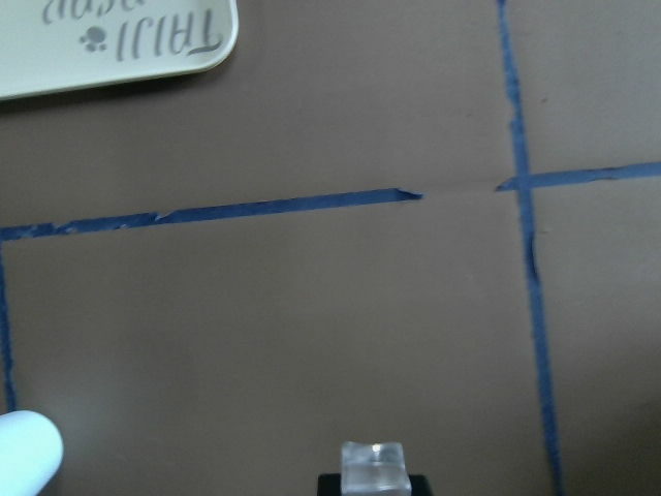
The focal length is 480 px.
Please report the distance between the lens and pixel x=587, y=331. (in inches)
13.6 inches

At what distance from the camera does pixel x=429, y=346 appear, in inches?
13.8 inches

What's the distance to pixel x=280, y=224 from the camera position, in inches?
13.8 inches

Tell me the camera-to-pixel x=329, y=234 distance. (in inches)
13.8 inches

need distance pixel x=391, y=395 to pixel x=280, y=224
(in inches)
5.9 inches

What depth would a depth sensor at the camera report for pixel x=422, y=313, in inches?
13.8 inches

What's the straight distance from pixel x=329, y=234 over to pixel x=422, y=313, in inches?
3.5 inches

